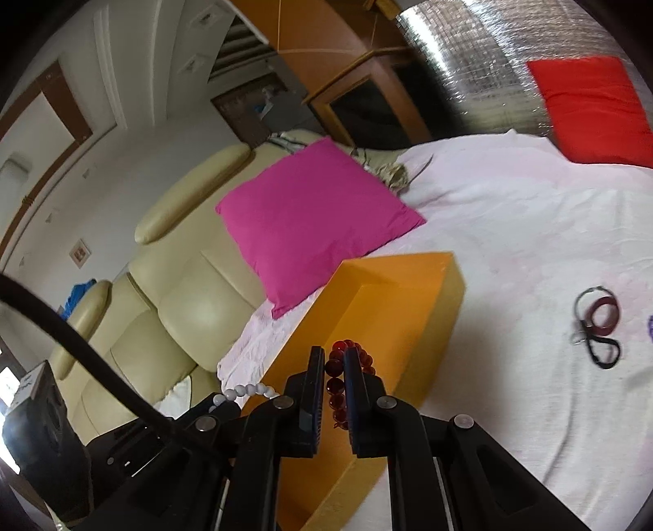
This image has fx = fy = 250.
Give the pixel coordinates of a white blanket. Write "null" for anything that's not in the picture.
(510,229)
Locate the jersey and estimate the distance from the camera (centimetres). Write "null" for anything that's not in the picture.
null
